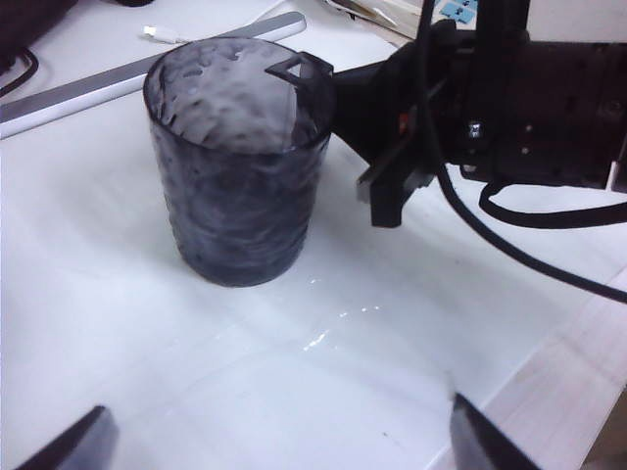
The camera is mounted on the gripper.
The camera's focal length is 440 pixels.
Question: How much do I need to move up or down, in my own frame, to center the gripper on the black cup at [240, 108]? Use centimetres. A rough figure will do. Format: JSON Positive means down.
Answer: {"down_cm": -3}

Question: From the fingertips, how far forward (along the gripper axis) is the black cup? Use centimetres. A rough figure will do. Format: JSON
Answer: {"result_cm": 16}

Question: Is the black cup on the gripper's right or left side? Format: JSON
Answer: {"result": "left"}

